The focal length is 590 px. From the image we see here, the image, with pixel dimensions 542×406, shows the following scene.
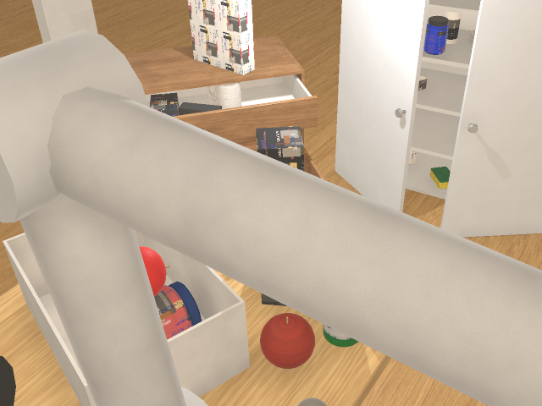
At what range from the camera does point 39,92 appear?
1.111ft

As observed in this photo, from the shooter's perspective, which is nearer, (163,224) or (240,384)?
(163,224)

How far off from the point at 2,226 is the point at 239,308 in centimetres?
161.9

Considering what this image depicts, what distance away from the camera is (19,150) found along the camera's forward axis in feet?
1.072

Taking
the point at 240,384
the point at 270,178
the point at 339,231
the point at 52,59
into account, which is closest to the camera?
the point at 339,231

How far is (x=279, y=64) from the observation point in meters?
1.804

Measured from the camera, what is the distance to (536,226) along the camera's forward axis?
1913 millimetres

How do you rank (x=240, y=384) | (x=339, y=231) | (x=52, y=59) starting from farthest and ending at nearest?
(x=240, y=384) → (x=52, y=59) → (x=339, y=231)

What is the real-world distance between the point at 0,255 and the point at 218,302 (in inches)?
55.62

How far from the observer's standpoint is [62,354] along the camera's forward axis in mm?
691

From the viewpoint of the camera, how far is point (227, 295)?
28.78 inches

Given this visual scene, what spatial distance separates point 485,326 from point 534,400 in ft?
0.124

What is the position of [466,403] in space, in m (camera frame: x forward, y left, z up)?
(1.420, -0.471, -0.485)

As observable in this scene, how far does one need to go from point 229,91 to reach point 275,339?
1117 millimetres

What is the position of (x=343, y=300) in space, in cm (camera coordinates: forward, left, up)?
(28.5, -3.5, -4.7)

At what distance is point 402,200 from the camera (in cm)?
192.7

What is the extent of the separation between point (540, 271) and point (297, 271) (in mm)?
118

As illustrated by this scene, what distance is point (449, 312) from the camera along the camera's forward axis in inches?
10.53

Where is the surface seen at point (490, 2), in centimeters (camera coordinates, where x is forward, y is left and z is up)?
(148.0, -55.3, 50.4)

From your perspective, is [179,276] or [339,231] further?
[179,276]

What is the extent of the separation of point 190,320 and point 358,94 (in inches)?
53.59

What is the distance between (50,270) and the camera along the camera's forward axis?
0.405 metres

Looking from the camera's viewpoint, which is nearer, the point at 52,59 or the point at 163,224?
the point at 163,224
